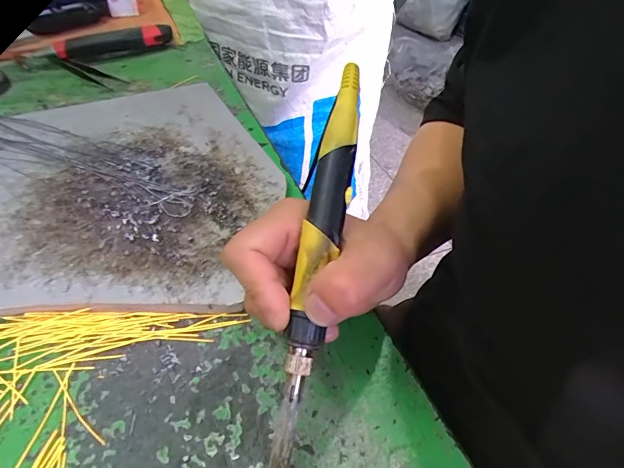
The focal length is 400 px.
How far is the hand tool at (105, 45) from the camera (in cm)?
48.3
